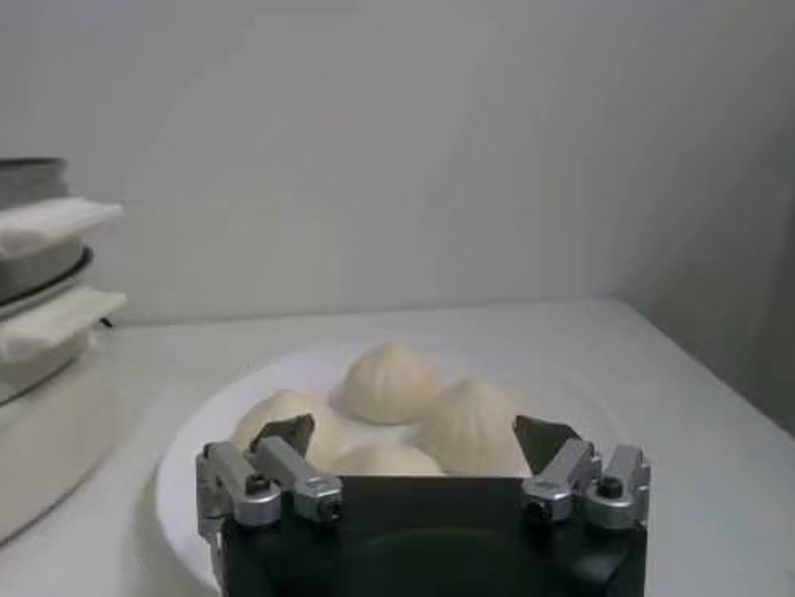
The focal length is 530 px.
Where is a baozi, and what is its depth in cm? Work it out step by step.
Position in the image: (388, 382)
Edge pixels: (366, 423), (415, 352)
Size in pixels = √((415 − 366)² + (423 − 352)²) = 86 px
Actual size ≈ 6.9 cm
Distance = focal length × actual size ÷ size in pixels = 530 × 6.9 ÷ 86 = 42.5 cm
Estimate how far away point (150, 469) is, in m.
0.39
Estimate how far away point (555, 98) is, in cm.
52.2
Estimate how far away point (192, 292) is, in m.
0.62
